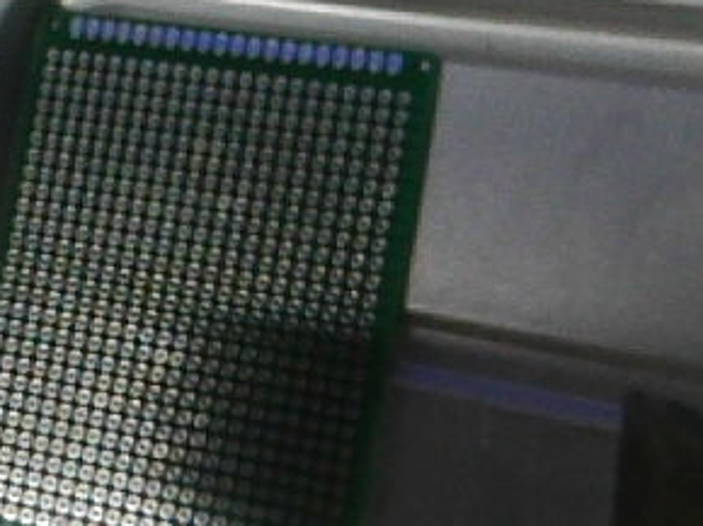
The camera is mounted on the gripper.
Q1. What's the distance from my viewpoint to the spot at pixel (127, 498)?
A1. Around 16.8 centimeters

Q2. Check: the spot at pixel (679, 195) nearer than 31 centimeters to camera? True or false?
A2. True

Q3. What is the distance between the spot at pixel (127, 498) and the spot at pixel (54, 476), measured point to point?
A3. Around 1.1 centimeters

